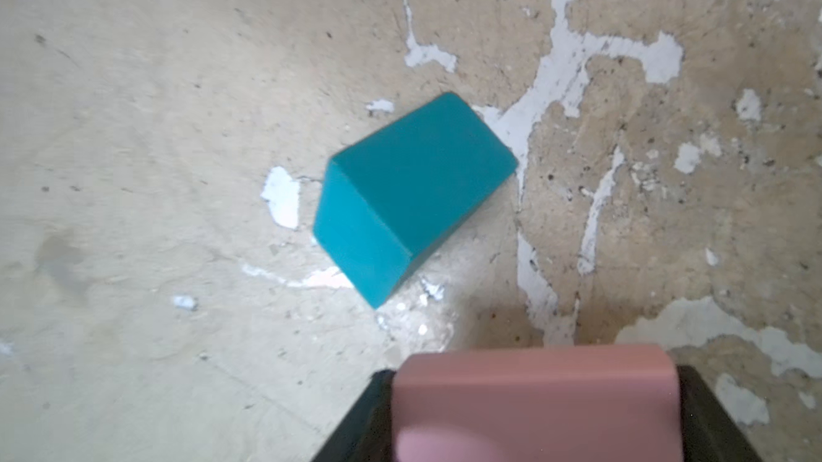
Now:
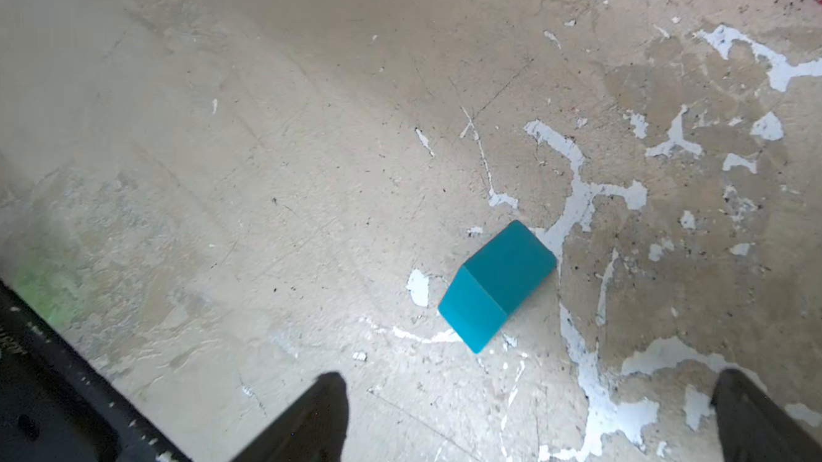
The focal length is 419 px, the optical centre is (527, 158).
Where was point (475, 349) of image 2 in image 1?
[374, 301]
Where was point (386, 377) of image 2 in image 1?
[228, 337]
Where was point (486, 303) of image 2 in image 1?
[375, 229]
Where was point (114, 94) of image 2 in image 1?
out of view
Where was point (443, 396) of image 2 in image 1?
[320, 372]
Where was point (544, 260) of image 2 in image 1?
[495, 161]
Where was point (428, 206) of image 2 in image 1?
[302, 62]
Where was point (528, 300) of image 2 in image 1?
[464, 226]
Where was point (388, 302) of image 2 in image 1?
[231, 218]
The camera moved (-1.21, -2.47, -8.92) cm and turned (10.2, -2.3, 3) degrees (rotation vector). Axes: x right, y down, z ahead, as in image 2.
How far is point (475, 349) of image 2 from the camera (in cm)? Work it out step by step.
Match in image 1: (374, 301)
Lens distortion: small, but non-square pixels can throw off triangulation
Estimated depth ≈ 20.0 cm
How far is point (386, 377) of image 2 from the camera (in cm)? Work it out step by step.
Match in image 1: (228, 337)
Lens distortion: small, but non-square pixels can throw off triangulation
Estimated depth ≈ 20.7 cm
